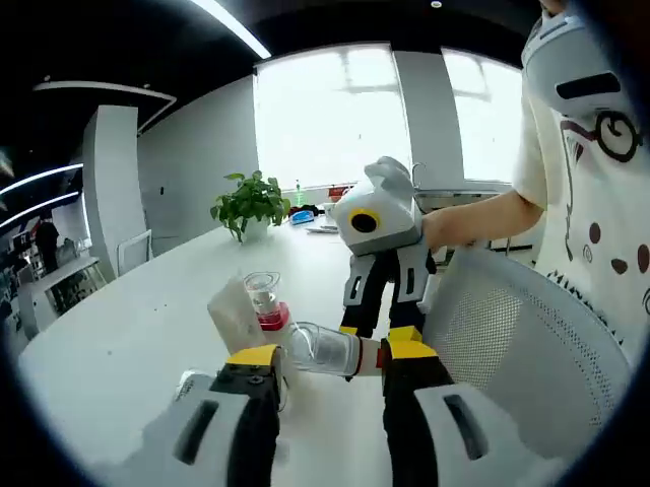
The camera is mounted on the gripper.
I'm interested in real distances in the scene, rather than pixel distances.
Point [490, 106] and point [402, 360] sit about 3152 millimetres from each other.
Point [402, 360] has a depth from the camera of 80 millimetres.
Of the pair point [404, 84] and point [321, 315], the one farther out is point [404, 84].
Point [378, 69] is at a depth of 1881 millimetres.
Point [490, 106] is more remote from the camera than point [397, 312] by 1558 millimetres.
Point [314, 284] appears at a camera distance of 523 millimetres.
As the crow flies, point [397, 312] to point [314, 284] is 379 millimetres.
